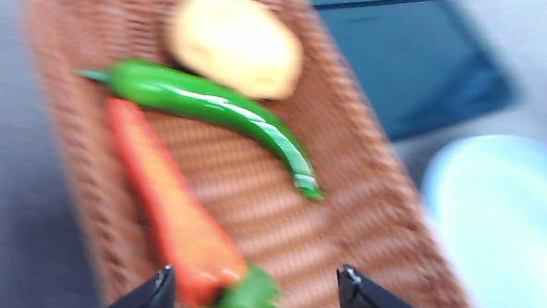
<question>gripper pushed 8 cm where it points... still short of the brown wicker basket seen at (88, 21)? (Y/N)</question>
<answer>Y</answer>
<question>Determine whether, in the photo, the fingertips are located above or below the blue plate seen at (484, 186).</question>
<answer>Below</answer>
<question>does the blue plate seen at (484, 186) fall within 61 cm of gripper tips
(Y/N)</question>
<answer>Y</answer>
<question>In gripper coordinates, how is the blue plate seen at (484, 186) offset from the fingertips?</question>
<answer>Right 20.3 cm, down 5.3 cm and forward 24.3 cm</answer>
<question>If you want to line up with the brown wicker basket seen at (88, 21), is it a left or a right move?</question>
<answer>Left</answer>
